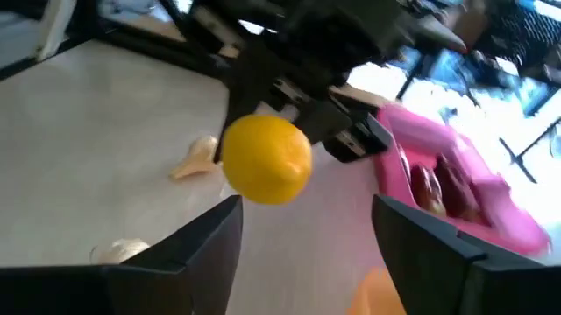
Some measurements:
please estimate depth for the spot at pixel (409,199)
33.5 centimetres.

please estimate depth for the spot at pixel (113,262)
21.4 centimetres.

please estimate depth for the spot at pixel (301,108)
21.5 centimetres.

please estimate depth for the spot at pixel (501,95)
320.8 centimetres.

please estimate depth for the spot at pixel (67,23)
50.2 centimetres.

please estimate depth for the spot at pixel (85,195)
29.0 centimetres.

